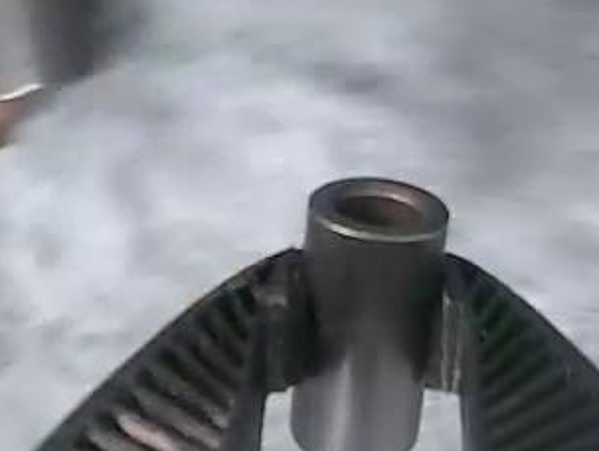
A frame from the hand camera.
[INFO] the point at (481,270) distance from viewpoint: 0.125 m
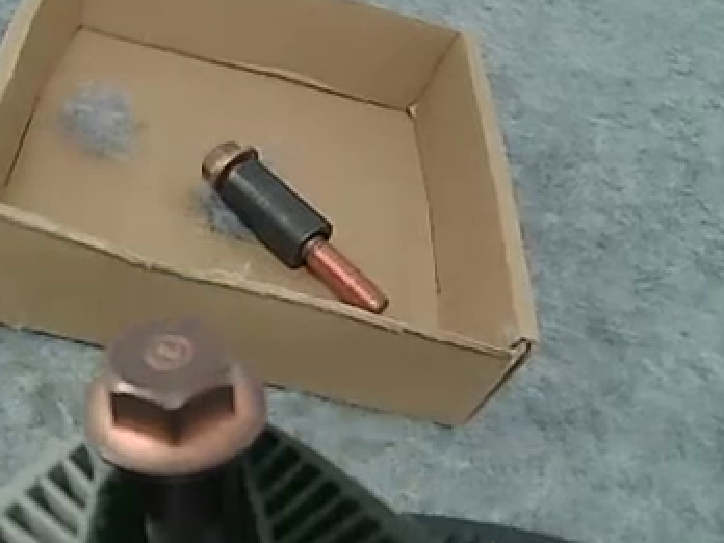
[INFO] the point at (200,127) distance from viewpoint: 0.307 m
